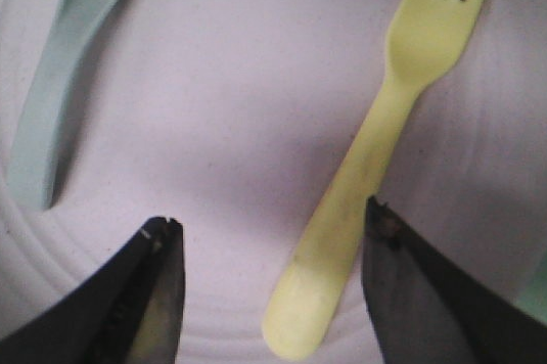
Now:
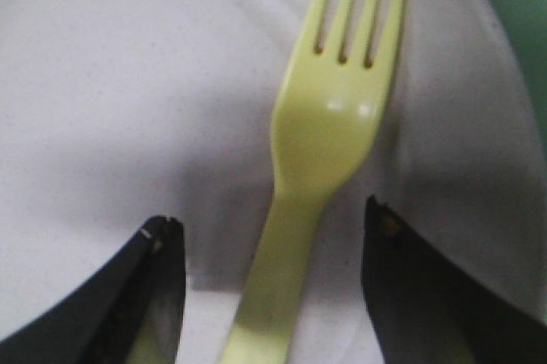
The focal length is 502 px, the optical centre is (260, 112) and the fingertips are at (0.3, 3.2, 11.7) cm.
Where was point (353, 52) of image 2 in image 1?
out of view
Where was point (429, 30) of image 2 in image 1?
out of view
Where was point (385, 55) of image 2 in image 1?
out of view
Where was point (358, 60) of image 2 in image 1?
out of view
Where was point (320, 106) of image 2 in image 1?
[424, 27]
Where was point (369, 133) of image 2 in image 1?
[457, 47]
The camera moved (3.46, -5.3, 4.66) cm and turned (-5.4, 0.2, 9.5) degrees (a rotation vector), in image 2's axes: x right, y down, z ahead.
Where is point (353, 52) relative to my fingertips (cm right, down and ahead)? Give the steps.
Match in image 1: out of view, so can't triangulate
Depth by eye ~ 11.5 cm
Right of the camera = (x - centre x) * depth / focal length = (353 - 260) * 11.5 / 502 = 2.1 cm
Down from the camera = (y - centre y) * depth / focal length = (52 - 112) * 11.5 / 502 = -1.4 cm
Offset = (right, down, depth) - fingertips = (2.1, -1.4, 11.5) - (0.3, 3.2, 11.7) = (1.8, -4.6, -0.2) cm
Would the fingertips close on that exact spot? no
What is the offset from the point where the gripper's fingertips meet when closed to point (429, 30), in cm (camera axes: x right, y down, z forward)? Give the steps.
Match in image 1: out of view, so can't triangulate
Depth by eye ~ 11.1 cm
Right of the camera = (x - centre x) * depth / focal length = (429 - 260) * 11.1 / 502 = 3.7 cm
Down from the camera = (y - centre y) * depth / focal length = (30 - 112) * 11.1 / 502 = -1.8 cm
Offset = (right, down, depth) - fingertips = (3.7, -1.8, 11.1) - (0.3, 3.2, 11.7) = (3.4, -5.0, -0.6) cm
Would the fingertips close on that exact spot? no
